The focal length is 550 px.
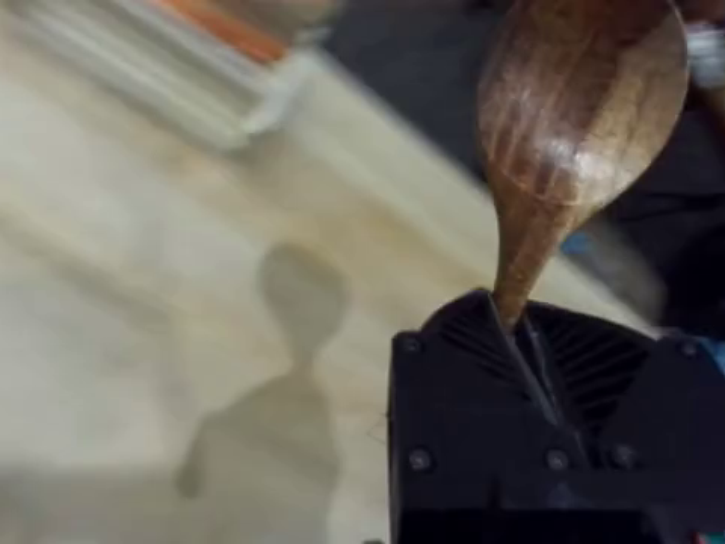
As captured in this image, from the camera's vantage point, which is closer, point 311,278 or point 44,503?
point 44,503

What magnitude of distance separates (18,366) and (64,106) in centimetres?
18.1

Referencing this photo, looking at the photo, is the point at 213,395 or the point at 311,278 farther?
the point at 311,278

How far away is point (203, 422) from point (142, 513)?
5.9 centimetres

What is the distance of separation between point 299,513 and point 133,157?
0.267 meters

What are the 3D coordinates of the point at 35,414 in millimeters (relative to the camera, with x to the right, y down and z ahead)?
(-177, 77, 303)

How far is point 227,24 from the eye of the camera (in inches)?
17.68

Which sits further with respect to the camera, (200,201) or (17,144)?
(200,201)

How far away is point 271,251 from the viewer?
422 millimetres

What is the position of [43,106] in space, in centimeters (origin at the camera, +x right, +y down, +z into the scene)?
(-21.2, -11.0, 37.4)

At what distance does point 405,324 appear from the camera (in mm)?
464

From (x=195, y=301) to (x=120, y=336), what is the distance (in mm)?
53

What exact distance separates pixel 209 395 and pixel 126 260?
0.336ft

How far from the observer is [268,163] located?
1.488 feet

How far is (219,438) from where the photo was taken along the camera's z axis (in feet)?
1.141

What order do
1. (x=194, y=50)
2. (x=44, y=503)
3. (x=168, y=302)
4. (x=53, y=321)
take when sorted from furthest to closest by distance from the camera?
(x=194, y=50)
(x=168, y=302)
(x=53, y=321)
(x=44, y=503)

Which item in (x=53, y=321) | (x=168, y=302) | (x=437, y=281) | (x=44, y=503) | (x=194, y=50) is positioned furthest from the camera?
(x=437, y=281)

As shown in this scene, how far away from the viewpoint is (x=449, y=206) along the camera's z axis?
1.814ft

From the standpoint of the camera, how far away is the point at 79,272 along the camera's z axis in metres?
0.344

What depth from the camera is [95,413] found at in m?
0.319

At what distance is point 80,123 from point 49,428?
0.669 ft

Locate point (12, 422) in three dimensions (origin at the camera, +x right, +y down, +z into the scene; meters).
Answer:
(-0.185, 0.080, 0.296)

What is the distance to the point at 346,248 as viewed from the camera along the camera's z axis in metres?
0.462
